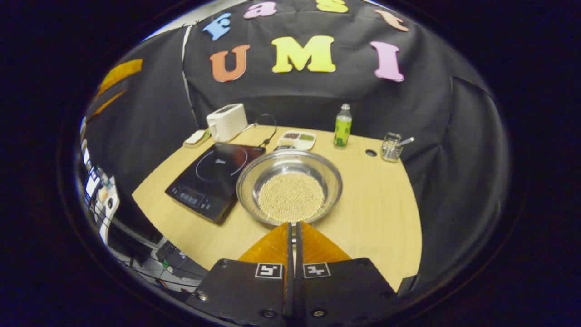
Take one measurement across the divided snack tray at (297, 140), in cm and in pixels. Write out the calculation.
True size ≈ 16.3 cm
Edge pixels: (279, 138), (314, 142)
Apparent size = sqrt((314 - 279)^2 + (142 - 138)^2) = 35 px
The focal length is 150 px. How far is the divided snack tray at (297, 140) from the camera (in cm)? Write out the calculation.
Distance = focal length * true size / apparent size = 150 * 16.3 / 35 = 69.9 cm
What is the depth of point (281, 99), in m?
0.77
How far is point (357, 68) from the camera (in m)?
0.53
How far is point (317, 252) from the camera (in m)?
0.09
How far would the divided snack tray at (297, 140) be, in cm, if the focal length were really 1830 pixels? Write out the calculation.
Distance = focal length * true size / apparent size = 1830 * 16.3 / 35 = 852.3 cm
